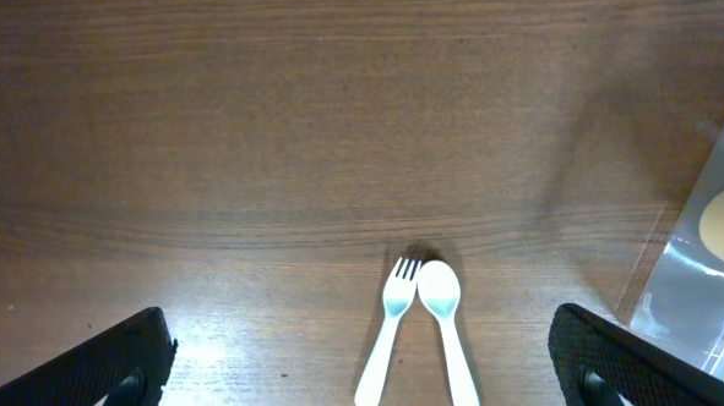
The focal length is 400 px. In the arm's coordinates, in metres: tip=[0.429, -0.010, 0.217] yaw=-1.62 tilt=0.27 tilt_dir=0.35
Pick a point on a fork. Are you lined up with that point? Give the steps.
Fork: at (386, 324)
Where the gripper would land: (395, 171)
Gap right in the image ≈ -0.003 m
Gap up in the image ≈ -0.131 m
Image right, in the arm's axes = (cos(yaw), sin(yaw)) = (cos(-1.62), sin(-1.62)) = (-0.049, -0.999)
Image up, in the arm's axes = (-sin(yaw), cos(yaw)) = (0.999, -0.049)
Move = gap right × image right + gap up × image up = -0.003 × (-0.049, -0.999) + (-0.131) × (0.999, -0.049) = (-0.131, 0.009) m
Goal = tip + move = (0.429, -0.010) + (-0.131, 0.009) = (0.298, -0.001) m
Length of the move = √((-0.131)² + 0.009²) = 0.131 m
Lined up (within 0.02 m)? 0.131 ≥ 0.02, so no
